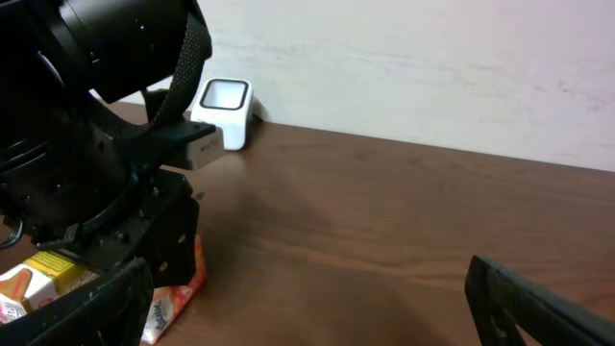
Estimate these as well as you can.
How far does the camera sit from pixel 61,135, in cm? 14 cm.
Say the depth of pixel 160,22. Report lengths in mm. 135 mm.
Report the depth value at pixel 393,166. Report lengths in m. 0.50 m.
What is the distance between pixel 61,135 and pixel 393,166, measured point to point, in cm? 44 cm.
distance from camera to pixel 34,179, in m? 0.13 m.
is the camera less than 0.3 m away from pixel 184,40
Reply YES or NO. YES.
